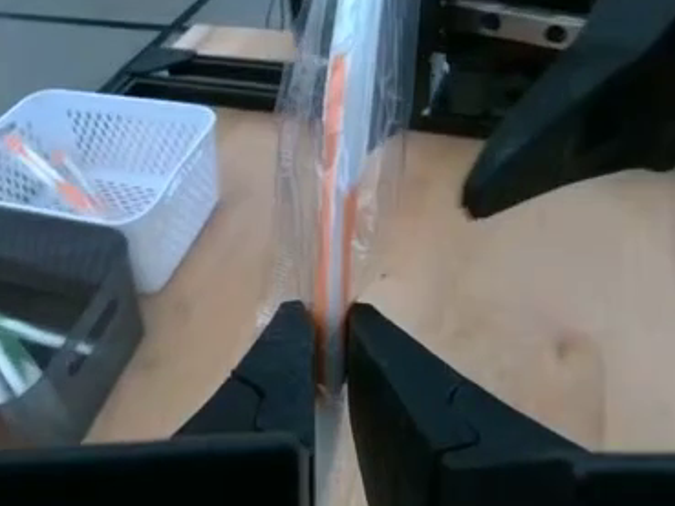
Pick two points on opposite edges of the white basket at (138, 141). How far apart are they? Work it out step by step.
True span ≈ 20.3 cm
Opposite edges: (2, 115), (207, 216)
Span in pixels = √((207 − 2)² + (216 − 115)²) = 229 px
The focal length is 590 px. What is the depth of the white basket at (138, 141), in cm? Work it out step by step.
Depth = focal length × true span ÷ span in pixels = 590 × 20.3 ÷ 229 = 52.3 cm
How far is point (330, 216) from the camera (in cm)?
10.7
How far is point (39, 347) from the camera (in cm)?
40.3
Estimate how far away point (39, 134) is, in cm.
54.6
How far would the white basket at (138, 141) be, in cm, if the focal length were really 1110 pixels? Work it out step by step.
Depth = focal length × true span ÷ span in pixels = 1110 × 20.3 ÷ 229 = 98.4 cm
